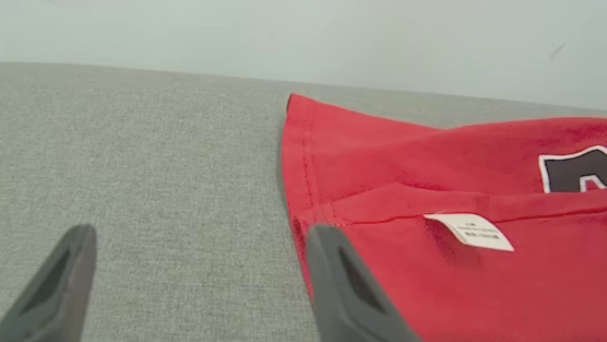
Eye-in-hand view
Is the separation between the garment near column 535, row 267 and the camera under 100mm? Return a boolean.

False

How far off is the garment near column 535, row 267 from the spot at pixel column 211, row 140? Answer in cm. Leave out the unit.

17.7

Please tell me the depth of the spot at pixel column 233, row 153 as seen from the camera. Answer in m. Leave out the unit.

0.306

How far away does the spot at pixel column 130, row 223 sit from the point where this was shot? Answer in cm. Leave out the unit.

24.2

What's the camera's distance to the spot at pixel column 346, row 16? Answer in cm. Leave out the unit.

57.3

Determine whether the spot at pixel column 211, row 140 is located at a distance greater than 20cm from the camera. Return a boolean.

True

